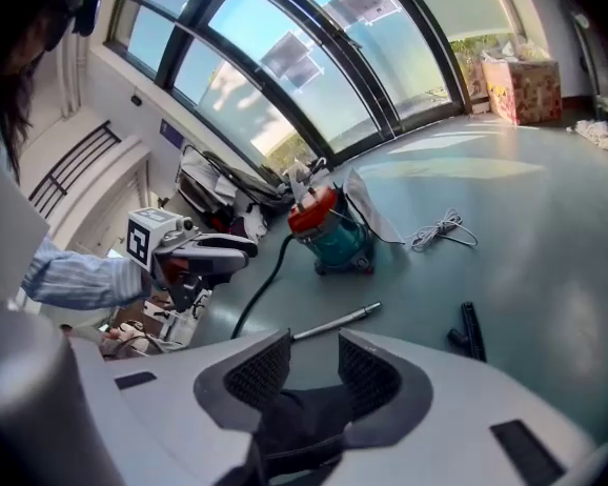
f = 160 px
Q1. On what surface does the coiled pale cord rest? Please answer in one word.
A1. Floor

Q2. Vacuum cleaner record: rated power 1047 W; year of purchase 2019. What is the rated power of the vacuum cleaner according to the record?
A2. The rated power of the vacuum cleaner is 1047 W.

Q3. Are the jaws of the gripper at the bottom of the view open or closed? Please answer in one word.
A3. Open

Q4. Determine whether the point at (373,196) is positioned farther from the camera than the vacuum seen at (328,227). Yes or no?
A4. yes

Q5. Tell me which of the point at (256,306) and the wand seen at (340,322) sits nearer to the lens.
A5. the wand seen at (340,322)

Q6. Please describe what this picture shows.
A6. The picture shows a wide-angle view from a gripper in a sunlit room with large windows, where a canister machine with a red top and a hose, a coiled cord, a metal tube and a black attachment are on a smooth floor, and another gripper is visible on the left.

